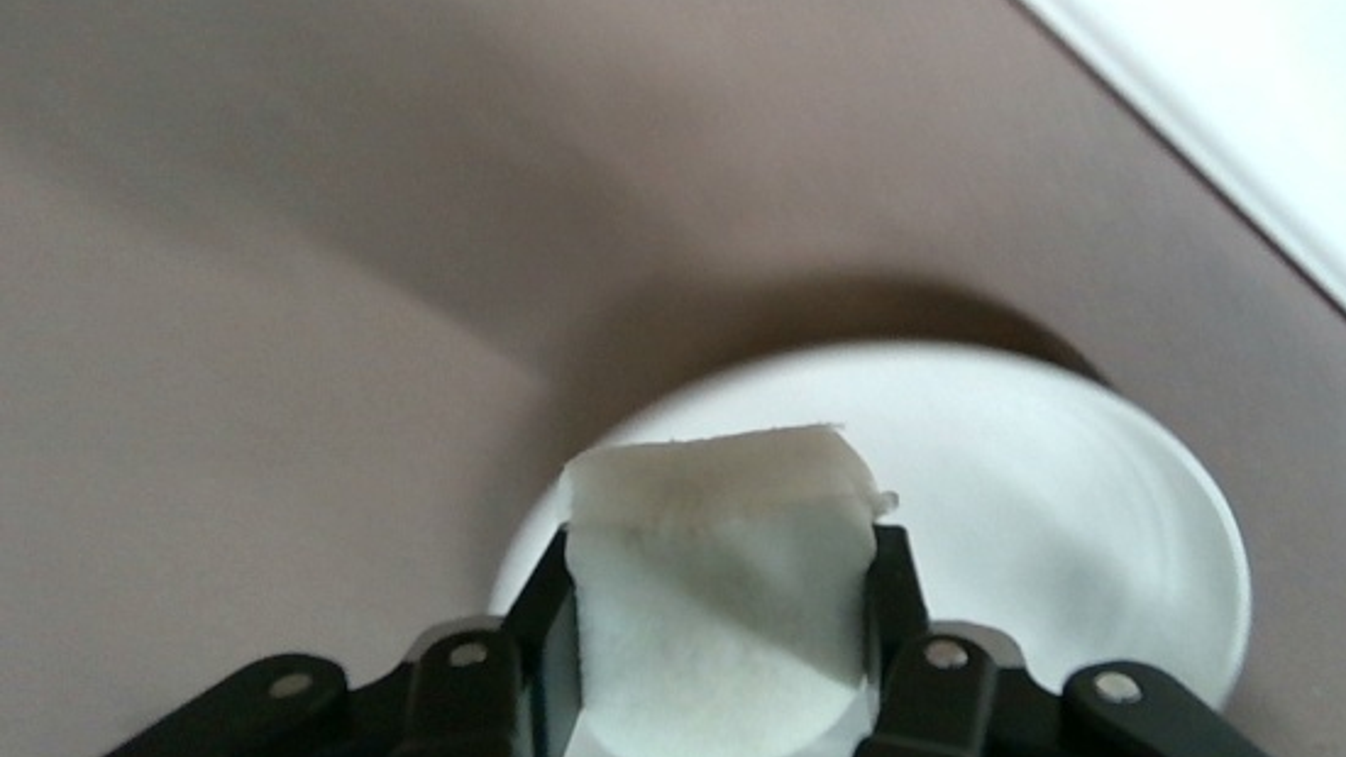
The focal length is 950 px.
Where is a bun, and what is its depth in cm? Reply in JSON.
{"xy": [724, 599], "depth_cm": 13.7}
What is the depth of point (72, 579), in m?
0.251
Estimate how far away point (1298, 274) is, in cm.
23.4
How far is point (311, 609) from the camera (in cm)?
26.0
